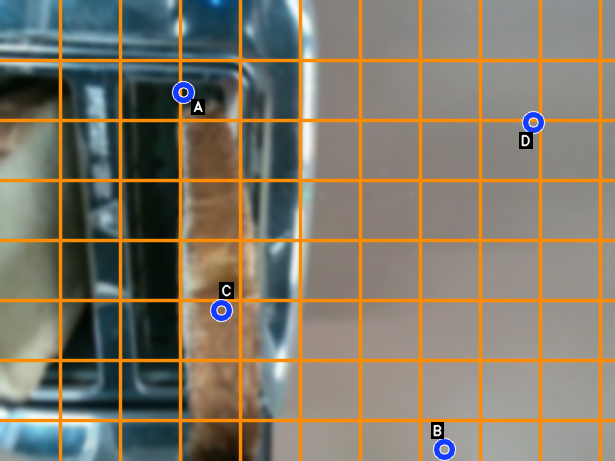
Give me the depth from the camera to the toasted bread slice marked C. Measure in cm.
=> 12.7
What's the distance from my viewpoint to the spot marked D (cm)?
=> 41.2
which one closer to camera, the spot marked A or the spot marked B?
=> spot marked A
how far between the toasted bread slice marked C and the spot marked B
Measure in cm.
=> 49.7
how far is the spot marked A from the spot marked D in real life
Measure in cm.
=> 28.3
